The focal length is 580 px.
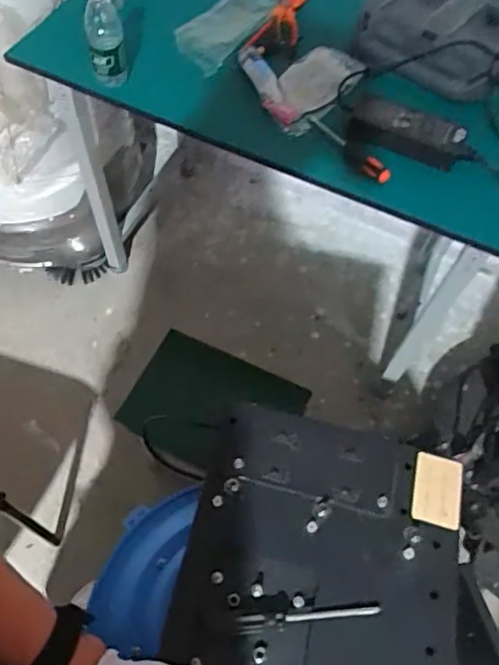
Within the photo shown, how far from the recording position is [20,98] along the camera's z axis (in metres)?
1.246

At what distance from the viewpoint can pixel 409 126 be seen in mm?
966

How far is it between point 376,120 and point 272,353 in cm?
81.1

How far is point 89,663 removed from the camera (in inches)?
16.53

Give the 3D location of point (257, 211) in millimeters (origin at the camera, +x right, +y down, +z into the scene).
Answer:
(26, -406, 1926)

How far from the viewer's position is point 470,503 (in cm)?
127.8

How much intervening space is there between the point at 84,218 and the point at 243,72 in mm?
678

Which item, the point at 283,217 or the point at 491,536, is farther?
the point at 283,217

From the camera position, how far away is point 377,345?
1633mm

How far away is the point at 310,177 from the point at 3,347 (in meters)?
1.045

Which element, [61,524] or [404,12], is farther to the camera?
[61,524]

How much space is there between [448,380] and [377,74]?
0.856 metres

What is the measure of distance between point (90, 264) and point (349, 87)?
938 mm

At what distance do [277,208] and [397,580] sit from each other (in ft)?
4.980

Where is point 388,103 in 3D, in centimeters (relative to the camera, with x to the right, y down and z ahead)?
(24.1, -39.7, 99.4)

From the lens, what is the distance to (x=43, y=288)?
1660 mm

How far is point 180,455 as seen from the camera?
60.5 cm

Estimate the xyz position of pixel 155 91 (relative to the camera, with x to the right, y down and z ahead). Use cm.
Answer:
(-17.3, -44.2, 103.8)

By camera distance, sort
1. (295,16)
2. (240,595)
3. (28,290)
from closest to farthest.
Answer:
(240,595) → (295,16) → (28,290)

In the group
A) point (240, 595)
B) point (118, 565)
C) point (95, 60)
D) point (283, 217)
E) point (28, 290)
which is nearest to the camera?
point (240, 595)

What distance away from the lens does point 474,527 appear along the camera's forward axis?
1.254m

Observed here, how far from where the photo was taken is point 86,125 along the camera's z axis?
1.349 m
